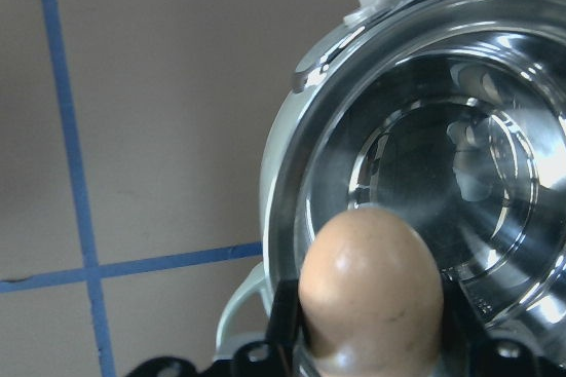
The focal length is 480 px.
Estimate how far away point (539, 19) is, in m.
0.233
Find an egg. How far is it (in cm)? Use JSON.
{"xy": [371, 292], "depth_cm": 11.8}
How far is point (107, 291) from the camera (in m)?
0.346
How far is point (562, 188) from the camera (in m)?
0.313
